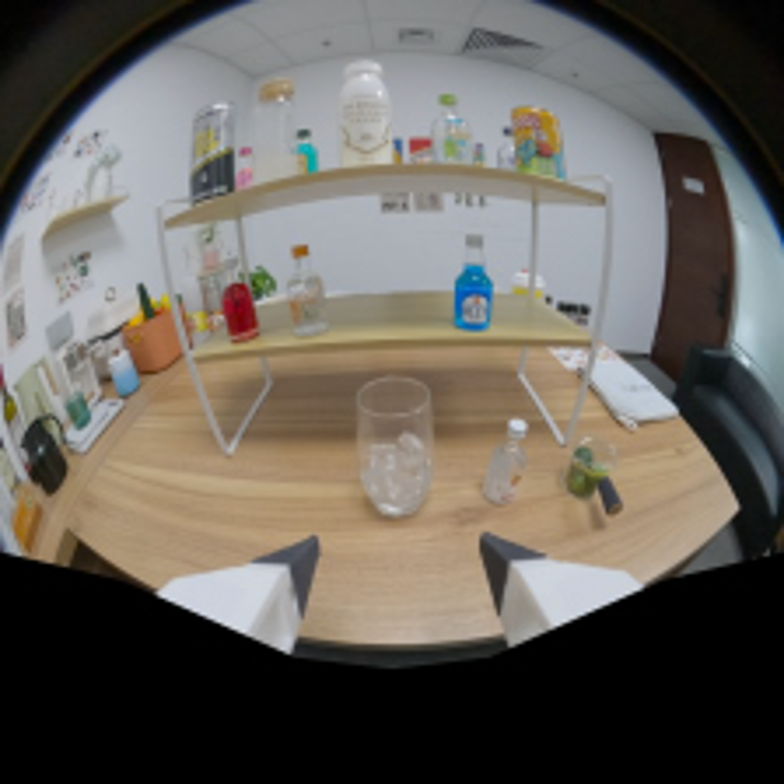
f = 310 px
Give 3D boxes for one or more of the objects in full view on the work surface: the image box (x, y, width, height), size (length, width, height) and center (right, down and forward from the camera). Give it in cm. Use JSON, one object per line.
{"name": "small clear bottle", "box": [483, 420, 45, 84], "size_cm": [3.0, 2.5, 9.9], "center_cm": [11.4, 7.8, 28.7]}
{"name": "clear drinking glass", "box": [357, 378, 77, 140], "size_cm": [6.5, 6.3, 13.5], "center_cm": [0.5, 6.3, 28.6]}

